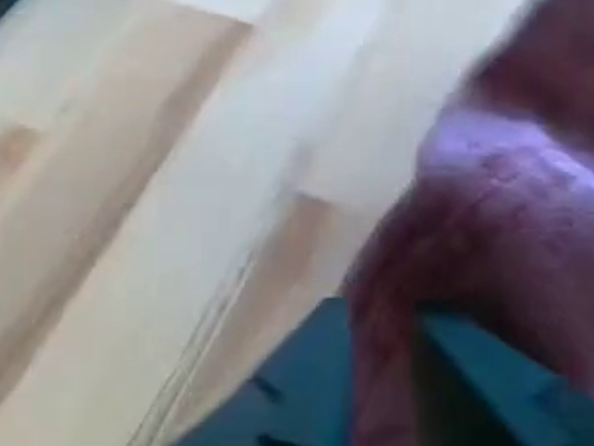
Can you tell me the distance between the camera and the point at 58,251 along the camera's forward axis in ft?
0.638

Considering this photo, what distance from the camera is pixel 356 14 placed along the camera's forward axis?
0.225 m

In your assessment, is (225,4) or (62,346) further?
(225,4)

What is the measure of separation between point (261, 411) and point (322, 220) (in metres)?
0.124

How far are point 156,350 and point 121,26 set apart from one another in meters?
0.125

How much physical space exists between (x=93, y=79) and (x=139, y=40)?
0.072 ft

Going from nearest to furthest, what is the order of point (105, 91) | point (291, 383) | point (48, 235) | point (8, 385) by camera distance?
point (291, 383) < point (8, 385) < point (48, 235) < point (105, 91)

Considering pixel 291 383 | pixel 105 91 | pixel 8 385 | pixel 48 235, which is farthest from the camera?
pixel 105 91

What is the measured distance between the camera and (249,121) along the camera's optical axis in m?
0.209

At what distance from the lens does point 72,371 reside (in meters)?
0.176

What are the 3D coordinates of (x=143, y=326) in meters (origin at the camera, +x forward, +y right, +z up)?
(0.180, -0.042, -0.028)

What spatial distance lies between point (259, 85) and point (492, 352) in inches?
5.97

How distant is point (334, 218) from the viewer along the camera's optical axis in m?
0.188

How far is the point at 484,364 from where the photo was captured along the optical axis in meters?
0.078

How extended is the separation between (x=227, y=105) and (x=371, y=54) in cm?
5.2

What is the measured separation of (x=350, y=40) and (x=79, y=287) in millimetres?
119

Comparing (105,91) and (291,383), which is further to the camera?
(105,91)

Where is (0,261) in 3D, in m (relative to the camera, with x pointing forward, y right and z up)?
(0.195, -0.088, -0.011)

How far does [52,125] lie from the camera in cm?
21.7

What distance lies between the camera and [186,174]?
20.1 centimetres

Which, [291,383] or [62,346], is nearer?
[291,383]

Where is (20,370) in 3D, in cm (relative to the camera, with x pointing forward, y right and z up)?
(17.8, -7.5, -4.0)

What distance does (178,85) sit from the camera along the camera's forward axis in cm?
21.9
